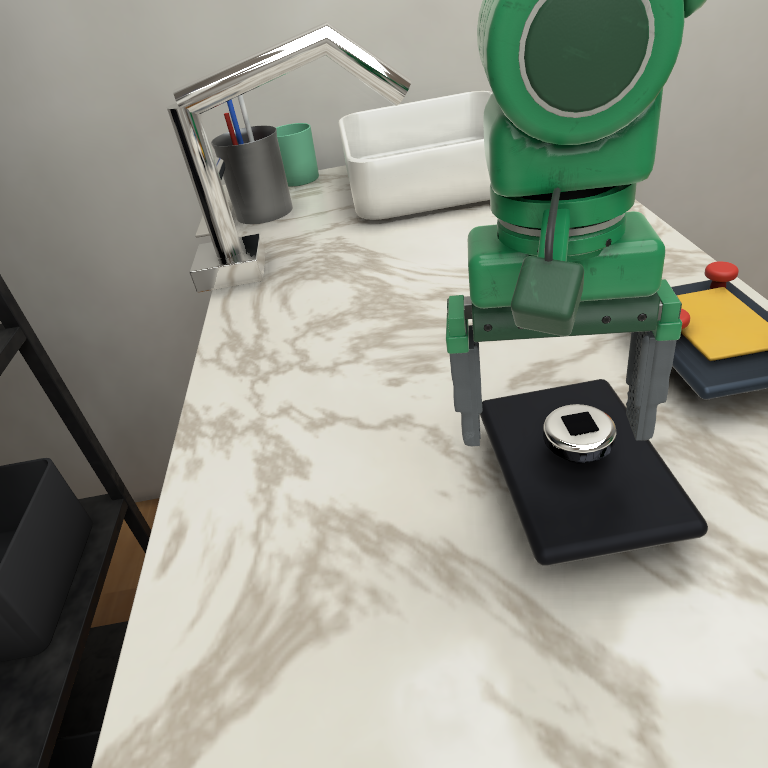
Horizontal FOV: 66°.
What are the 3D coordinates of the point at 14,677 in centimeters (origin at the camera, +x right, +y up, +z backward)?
(-52.8, -41.9, -84.9)

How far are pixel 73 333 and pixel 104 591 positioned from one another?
648mm

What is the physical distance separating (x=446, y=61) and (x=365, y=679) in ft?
3.670

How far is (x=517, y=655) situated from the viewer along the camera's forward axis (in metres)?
0.351

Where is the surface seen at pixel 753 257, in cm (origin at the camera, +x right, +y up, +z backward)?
(91.3, 31.3, -147.0)

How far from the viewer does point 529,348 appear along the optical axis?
0.591m

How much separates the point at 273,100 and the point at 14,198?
55.9 centimetres

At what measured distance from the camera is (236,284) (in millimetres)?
795

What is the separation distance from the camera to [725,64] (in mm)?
1194

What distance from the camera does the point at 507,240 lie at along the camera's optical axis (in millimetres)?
300

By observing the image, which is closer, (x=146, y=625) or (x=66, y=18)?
(x=146, y=625)

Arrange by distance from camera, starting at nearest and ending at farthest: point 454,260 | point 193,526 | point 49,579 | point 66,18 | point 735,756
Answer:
point 735,756 → point 193,526 → point 454,260 → point 49,579 → point 66,18

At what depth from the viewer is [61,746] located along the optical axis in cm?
100.1

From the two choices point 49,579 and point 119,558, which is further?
point 119,558

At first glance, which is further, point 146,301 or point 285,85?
point 146,301

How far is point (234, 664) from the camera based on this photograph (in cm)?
37.2

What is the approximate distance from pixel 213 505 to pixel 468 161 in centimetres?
61.5

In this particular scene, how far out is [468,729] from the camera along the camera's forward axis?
32.3 centimetres

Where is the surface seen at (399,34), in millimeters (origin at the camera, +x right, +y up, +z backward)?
(29, 646, -1098)

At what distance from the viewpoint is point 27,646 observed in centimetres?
85.3

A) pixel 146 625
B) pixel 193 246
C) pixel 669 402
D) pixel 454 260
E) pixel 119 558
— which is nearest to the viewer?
pixel 146 625

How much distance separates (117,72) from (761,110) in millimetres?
1295

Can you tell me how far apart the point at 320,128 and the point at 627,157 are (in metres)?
1.039
